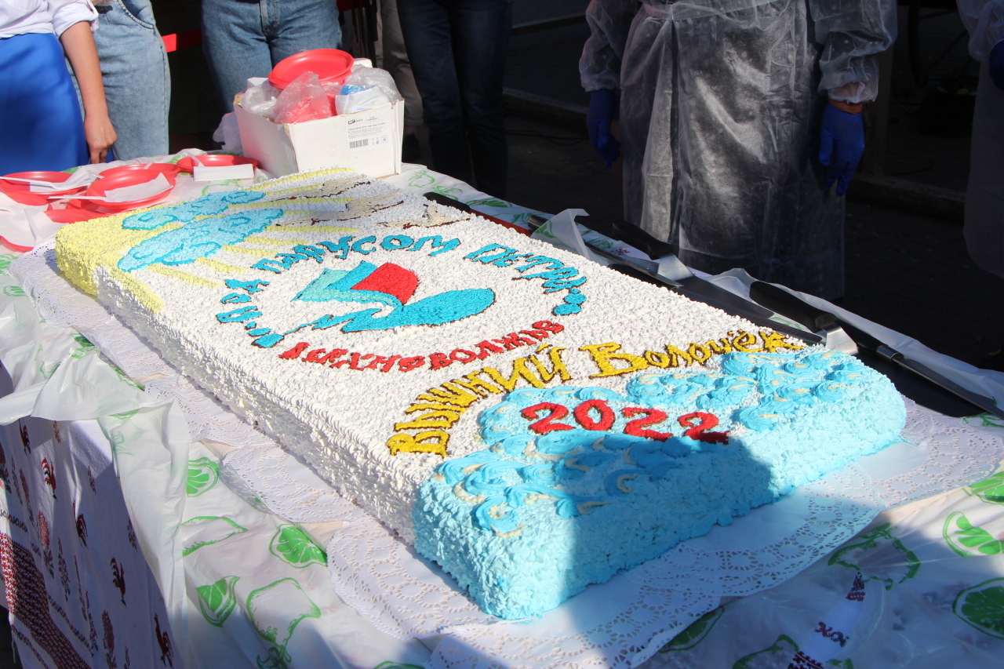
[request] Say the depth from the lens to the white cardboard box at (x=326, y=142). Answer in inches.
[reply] roughly 88.1 in
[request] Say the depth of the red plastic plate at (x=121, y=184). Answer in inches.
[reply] roughly 86.7 in
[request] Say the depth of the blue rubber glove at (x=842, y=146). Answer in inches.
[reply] roughly 87.5 in
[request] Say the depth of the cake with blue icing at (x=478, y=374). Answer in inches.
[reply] roughly 59.4 in
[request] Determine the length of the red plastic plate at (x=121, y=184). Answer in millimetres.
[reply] roughly 203 mm
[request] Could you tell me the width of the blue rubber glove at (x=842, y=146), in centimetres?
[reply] roughly 8.5 cm
